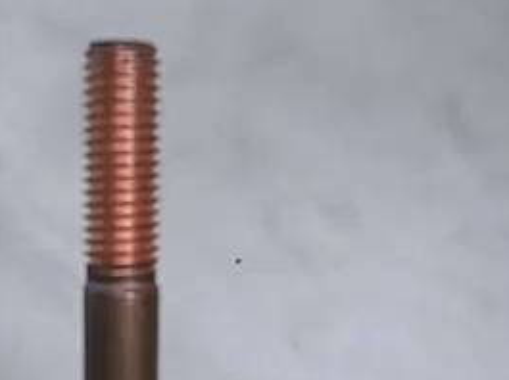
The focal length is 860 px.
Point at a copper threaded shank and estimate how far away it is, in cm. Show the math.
Position in the image: (120, 91)
Endpoints: (121, 43), (121, 273)
Span in pixels = 273 - 43 = 230 px
Real span ~ 3.0 cm
Distance = focal length * real span / span in pixels = 860 * 3.0 / 230 = 11.2 cm
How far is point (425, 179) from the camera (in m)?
0.179
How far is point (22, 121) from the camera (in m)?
0.189
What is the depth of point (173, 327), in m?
0.193
